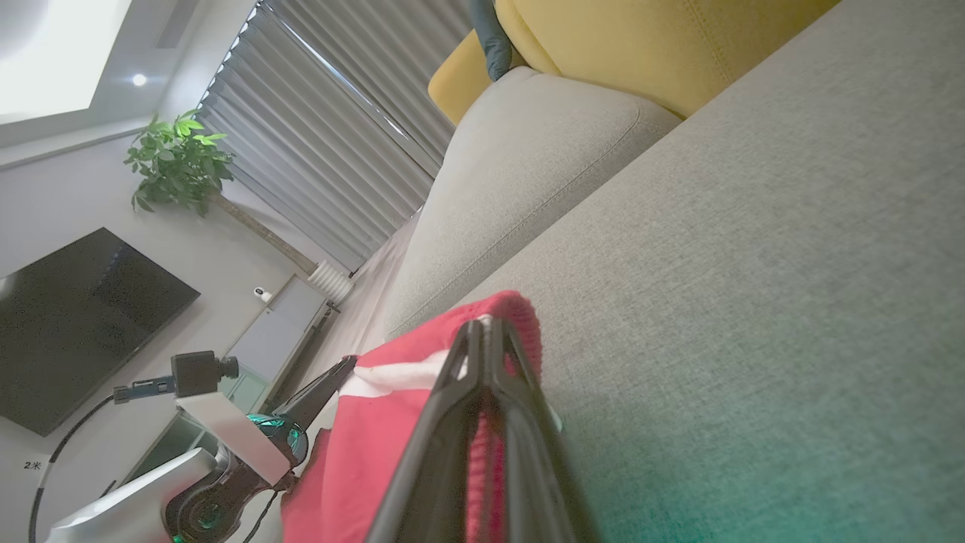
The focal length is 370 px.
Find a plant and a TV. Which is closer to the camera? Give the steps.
Plant: pixel (177, 159), depth ≈ 274.3 cm
TV: pixel (76, 325), depth ≈ 194.9 cm
Depths: 194.9 < 274.3
Answer: TV
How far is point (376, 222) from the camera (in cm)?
392.5
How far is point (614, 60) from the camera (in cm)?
56.5
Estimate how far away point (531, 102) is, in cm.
87.9
